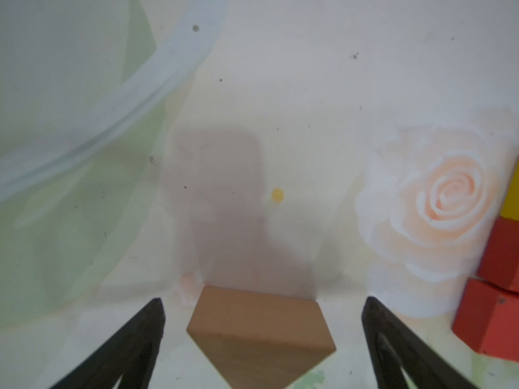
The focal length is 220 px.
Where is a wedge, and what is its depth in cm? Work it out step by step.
Pixel: (262, 333)
Opposite edges: (188, 332), (333, 353)
Size in the image = √((333 − 188)² + (353 − 332)²) = 147 px
Real size ≈ 5.7 cm
Depth = focal length × real size ÷ size in the image = 220 × 5.7 ÷ 147 = 8.5 cm
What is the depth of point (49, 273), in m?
0.11
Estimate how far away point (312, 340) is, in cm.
8.7
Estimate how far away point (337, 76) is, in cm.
10.2
